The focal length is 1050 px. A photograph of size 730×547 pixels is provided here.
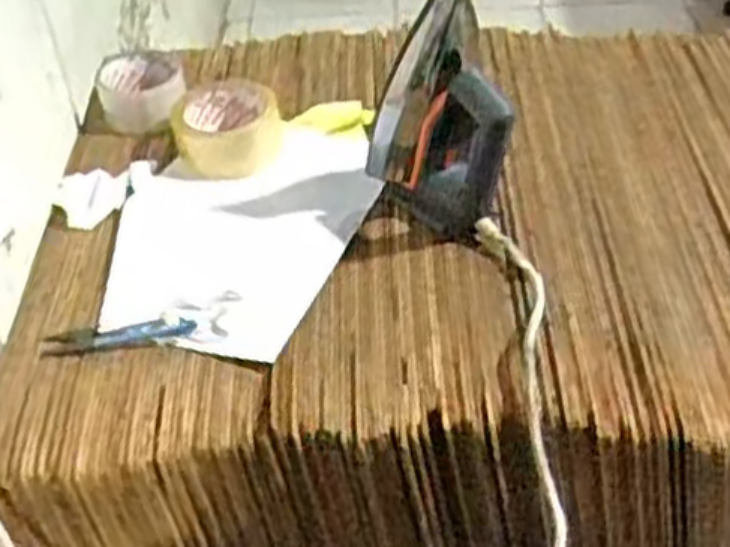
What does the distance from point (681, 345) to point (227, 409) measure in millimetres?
354

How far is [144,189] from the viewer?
0.963m

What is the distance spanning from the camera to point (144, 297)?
85.1 cm

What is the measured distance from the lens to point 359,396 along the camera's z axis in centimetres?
78.5

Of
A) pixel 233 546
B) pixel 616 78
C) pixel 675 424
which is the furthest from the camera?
pixel 616 78

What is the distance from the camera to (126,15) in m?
2.002

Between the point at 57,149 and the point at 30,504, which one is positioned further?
the point at 57,149

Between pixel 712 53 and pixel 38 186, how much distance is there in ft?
2.336

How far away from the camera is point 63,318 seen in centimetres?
85.5

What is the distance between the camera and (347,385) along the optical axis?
0.794 m

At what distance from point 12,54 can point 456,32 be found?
14.76 inches

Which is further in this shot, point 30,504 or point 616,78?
point 616,78

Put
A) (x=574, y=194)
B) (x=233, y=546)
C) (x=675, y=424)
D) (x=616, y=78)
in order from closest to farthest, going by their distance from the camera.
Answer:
1. (x=675, y=424)
2. (x=233, y=546)
3. (x=574, y=194)
4. (x=616, y=78)

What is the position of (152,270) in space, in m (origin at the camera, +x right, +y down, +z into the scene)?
(-0.175, -0.003, 0.877)

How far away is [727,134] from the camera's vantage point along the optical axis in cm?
103.5

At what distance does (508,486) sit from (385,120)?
0.332 metres

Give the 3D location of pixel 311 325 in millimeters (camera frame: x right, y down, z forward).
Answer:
(-43, 42, 849)

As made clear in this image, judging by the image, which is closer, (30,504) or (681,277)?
(30,504)

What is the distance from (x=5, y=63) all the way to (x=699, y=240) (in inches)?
23.78

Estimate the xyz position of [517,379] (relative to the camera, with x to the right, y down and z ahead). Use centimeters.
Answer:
(11.7, 8.1, 79.5)

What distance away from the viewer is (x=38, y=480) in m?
0.760

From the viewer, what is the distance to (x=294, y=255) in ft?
2.931

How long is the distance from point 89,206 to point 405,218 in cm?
29.0
